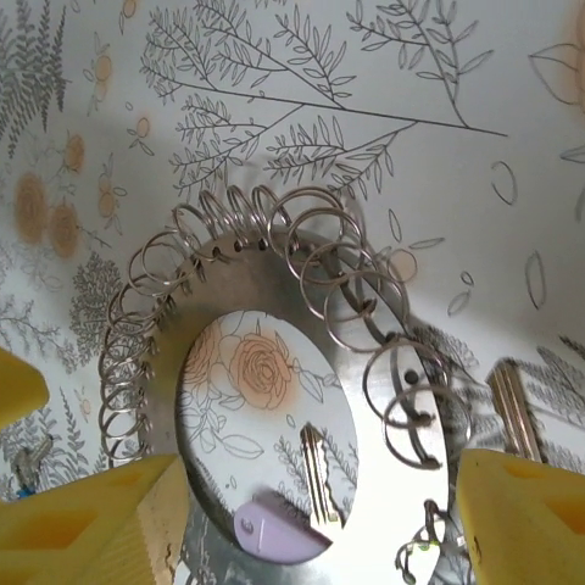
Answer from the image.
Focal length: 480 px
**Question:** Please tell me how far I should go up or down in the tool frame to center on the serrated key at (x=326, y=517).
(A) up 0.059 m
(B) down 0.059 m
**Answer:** (B) down 0.059 m

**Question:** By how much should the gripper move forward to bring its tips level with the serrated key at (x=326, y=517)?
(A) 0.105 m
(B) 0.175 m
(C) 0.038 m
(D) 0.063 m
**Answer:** (C) 0.038 m

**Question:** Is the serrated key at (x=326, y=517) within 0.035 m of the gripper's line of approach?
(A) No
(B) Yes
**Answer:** (A) No

